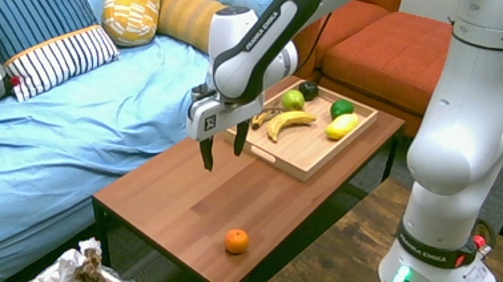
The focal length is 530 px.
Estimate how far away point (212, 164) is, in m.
1.136
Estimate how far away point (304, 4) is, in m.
0.791
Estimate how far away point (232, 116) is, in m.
1.102
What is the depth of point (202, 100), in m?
1.044
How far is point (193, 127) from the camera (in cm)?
104.9
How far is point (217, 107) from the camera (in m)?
1.057
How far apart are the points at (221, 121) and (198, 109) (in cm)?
7.3
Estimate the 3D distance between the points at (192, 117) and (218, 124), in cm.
6.9
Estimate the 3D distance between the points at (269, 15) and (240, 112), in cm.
32.2
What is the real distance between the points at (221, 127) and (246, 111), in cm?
7.5
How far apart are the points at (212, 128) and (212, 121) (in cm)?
1.6
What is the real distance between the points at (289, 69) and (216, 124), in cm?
19.6
